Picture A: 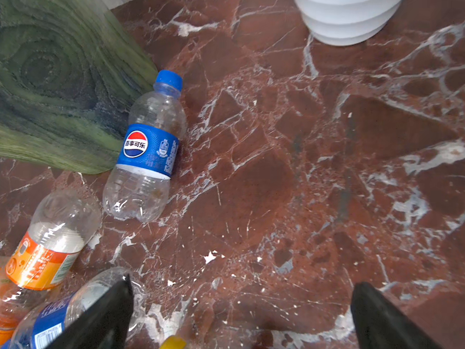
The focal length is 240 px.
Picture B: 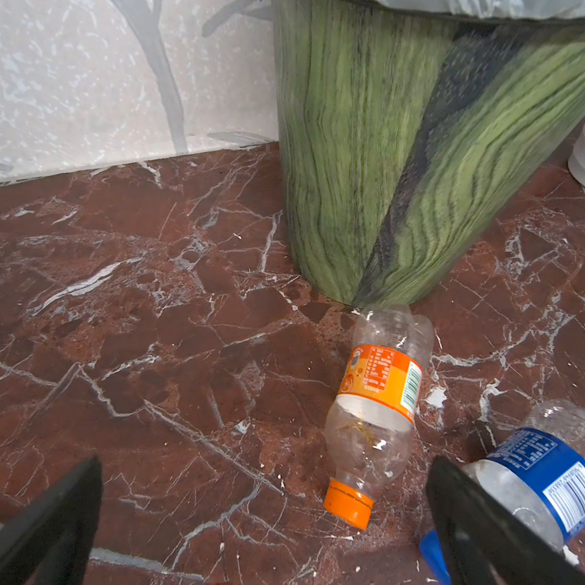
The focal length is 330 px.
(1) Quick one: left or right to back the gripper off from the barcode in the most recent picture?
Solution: left
